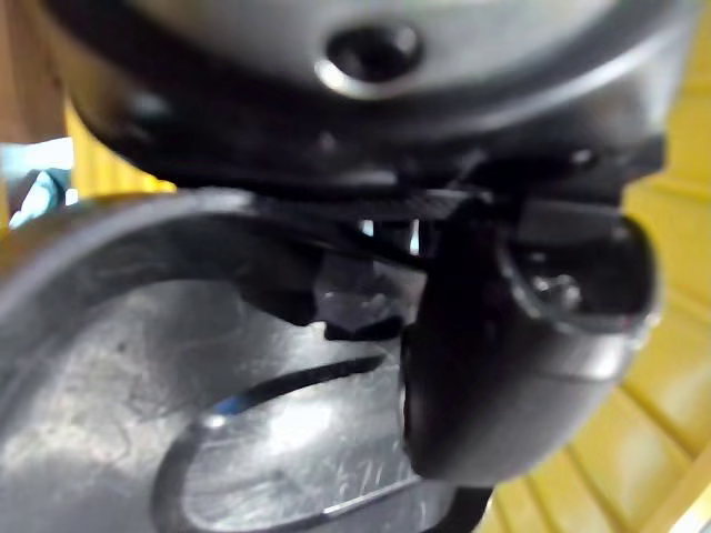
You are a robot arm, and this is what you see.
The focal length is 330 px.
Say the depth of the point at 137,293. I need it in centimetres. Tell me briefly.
The depth at the point at 137,293 is 7.5 cm.
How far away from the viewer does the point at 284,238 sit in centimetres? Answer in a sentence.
Along the camera's viewing axis, the point at 284,238 is 7.4 cm out.
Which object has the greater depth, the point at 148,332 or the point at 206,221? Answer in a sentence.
Looking at the point at 148,332 and the point at 206,221, the one further back is the point at 148,332.
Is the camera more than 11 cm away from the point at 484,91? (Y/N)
N
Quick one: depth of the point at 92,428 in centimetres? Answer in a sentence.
The camera sees the point at 92,428 at a depth of 9.2 cm.
